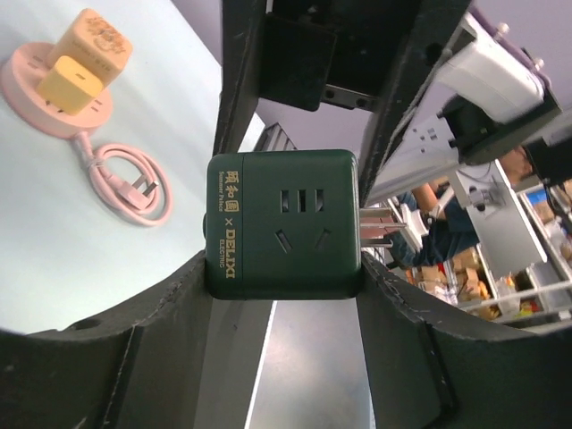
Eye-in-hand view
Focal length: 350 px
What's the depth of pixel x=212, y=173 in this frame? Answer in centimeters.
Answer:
about 13.0cm
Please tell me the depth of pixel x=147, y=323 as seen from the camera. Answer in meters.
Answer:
about 0.077m
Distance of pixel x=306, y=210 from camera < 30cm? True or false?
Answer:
true
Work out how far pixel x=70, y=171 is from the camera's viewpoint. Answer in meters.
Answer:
about 0.377m
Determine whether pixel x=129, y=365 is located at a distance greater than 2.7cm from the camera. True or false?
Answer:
true
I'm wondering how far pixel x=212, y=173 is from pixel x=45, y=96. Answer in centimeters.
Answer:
about 32.7cm
